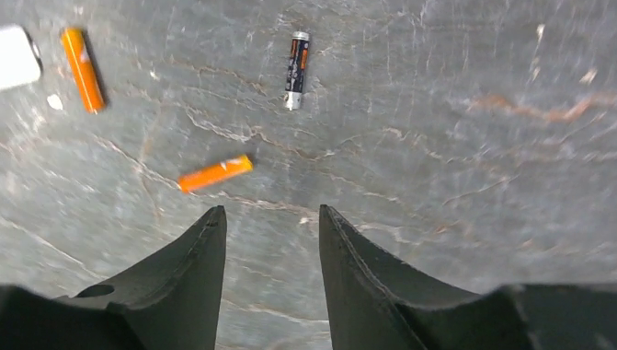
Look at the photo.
**What's farther from the viewpoint: pixel x=370, y=180 or pixel x=580, y=262?
Options: pixel x=580, y=262 | pixel x=370, y=180**
pixel x=580, y=262

**Where along the depth axis is pixel x=228, y=293, counting from the camera?
Options: 9.2 centimeters | 15.3 centimeters | 25.4 centimeters**
25.4 centimeters

**How much distance separates the camera from pixel x=507, y=32?
Options: 51.6 centimeters | 25.0 centimeters | 35.9 centimeters**
25.0 centimeters

